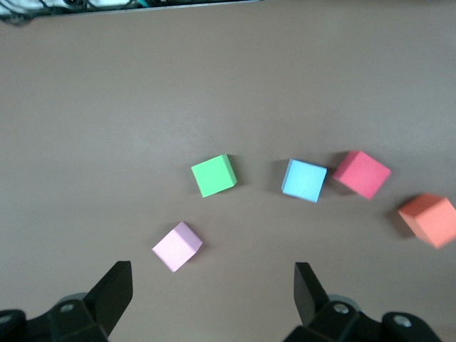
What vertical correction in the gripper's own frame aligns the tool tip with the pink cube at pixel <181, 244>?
In the end effector's frame, the vertical correction needed to align with the pink cube at pixel <181, 244> is 0.100 m down.
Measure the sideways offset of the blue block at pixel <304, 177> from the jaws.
Around 0.138 m right.
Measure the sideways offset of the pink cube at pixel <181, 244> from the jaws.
Around 0.082 m left.
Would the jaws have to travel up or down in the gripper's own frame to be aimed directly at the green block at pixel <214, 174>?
To aim directly at the green block at pixel <214, 174>, the end effector must shift, in its own frame, up.
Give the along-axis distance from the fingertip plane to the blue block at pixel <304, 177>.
The blue block at pixel <304, 177> is 0.318 m ahead.
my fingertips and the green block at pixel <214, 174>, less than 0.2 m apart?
No
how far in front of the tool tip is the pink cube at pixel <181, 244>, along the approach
0.348 m from the fingertips.
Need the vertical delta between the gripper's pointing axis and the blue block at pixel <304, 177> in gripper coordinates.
Shift 0.028 m up to line up.
